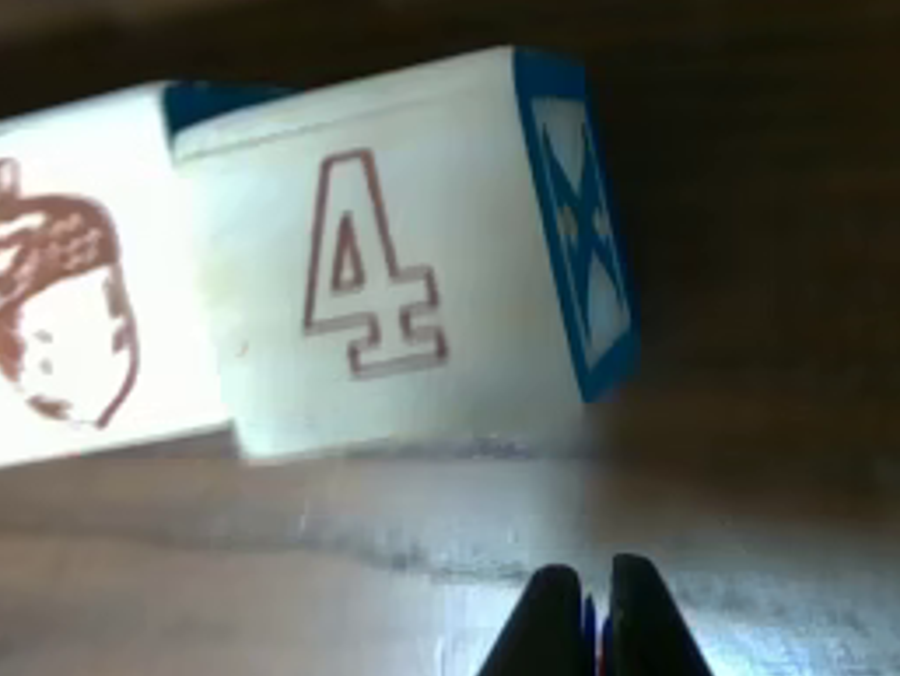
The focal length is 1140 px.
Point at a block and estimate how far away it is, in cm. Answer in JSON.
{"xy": [411, 253], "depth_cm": 9.0}
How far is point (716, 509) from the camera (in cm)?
11.9
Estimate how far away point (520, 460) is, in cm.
12.3
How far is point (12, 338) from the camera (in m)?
0.099
